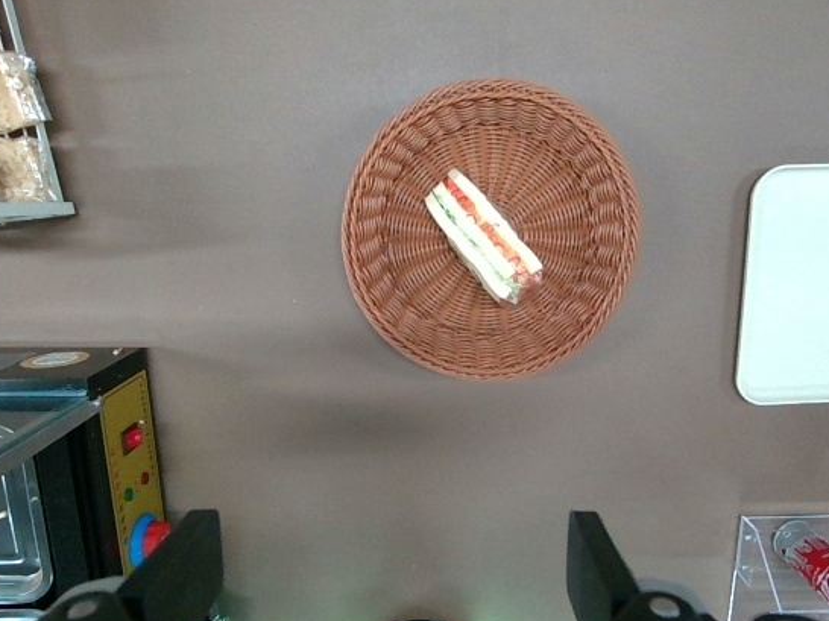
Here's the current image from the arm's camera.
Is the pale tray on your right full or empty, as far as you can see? Empty, in the visible part
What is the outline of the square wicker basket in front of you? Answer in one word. Round
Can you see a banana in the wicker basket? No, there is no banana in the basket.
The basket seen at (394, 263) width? Approx. 0.291 metres
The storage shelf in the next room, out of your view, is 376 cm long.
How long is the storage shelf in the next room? The storage shelf in the next room is 376 cm long.
